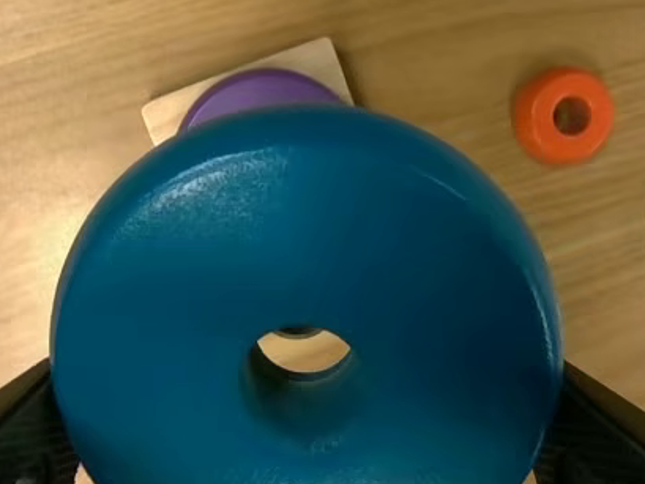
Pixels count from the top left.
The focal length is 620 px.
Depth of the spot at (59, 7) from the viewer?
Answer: I'd estimate 0.248 m.
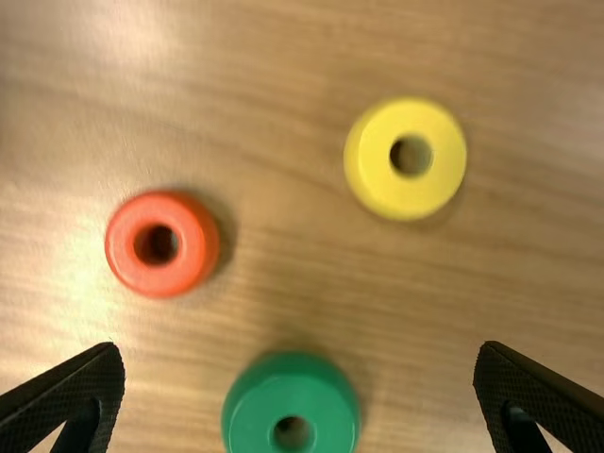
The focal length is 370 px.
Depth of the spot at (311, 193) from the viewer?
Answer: I'd estimate 0.160 m.
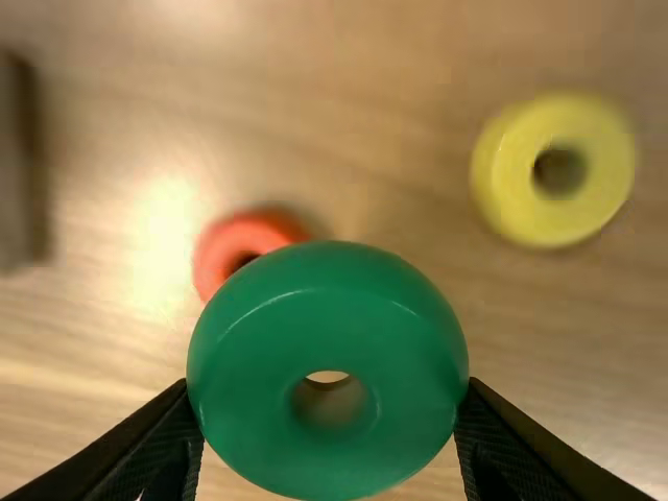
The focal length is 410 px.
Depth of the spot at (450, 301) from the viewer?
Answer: I'd estimate 0.148 m.
